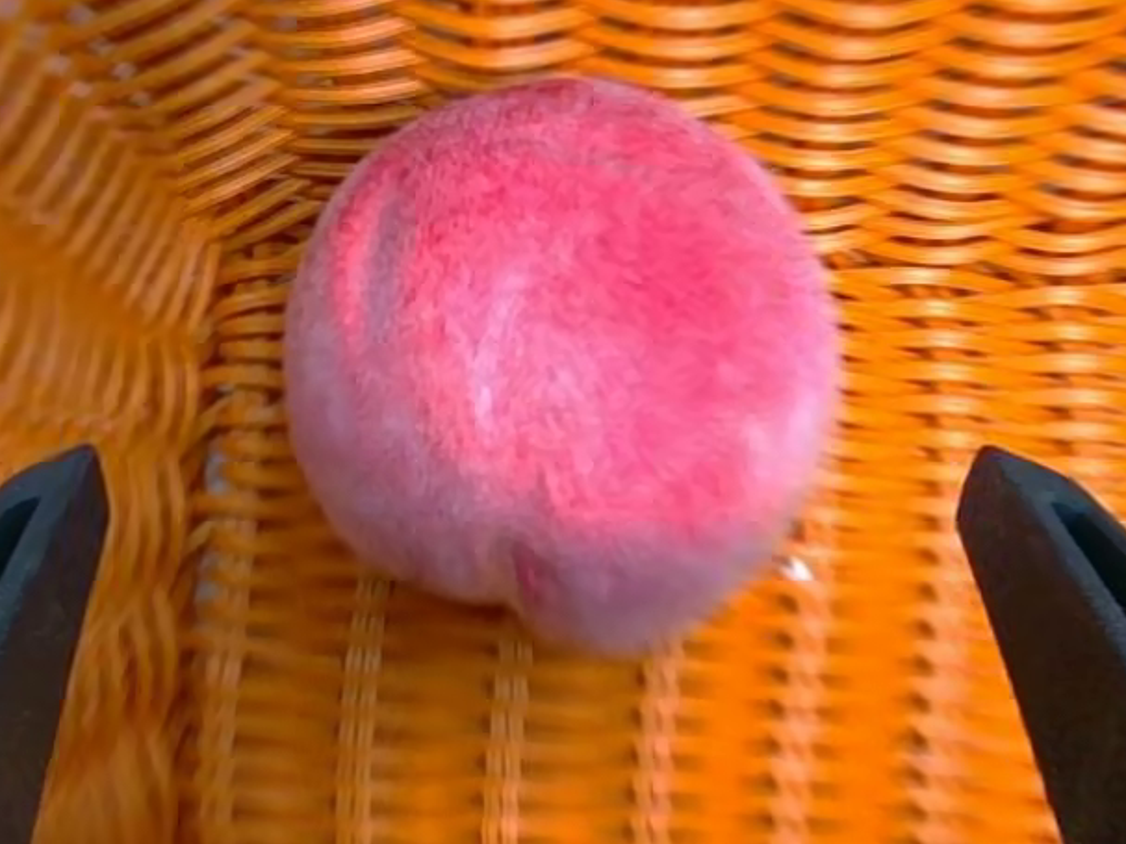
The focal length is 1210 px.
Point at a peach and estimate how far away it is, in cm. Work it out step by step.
Position in the image: (559, 316)
Edges: (309, 247), (820, 456)
Apparent size = √((820 − 309)² + (456 − 247)²) = 552 px
Physical size ≈ 6.3 cm
Depth = focal length × physical size ÷ apparent size = 1210 × 6.3 ÷ 552 = 13.8 cm
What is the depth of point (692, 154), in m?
0.135
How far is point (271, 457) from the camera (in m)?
0.198
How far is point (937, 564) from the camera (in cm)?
19.6
